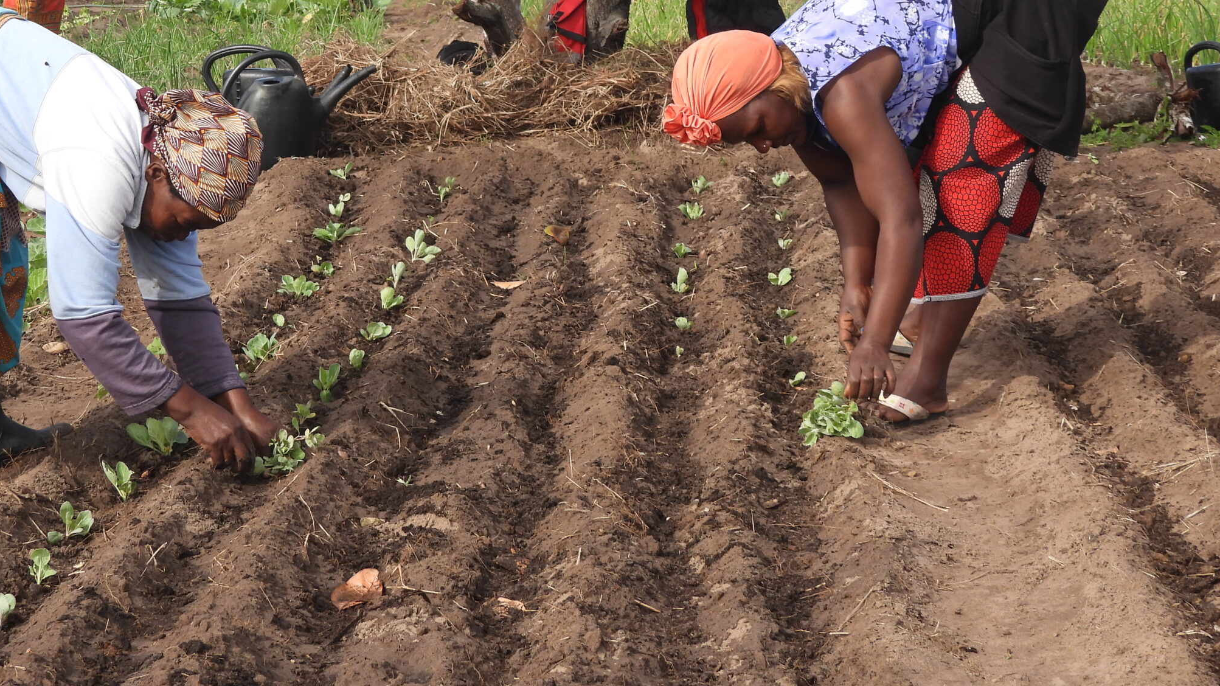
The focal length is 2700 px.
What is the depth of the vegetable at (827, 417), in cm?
510.0
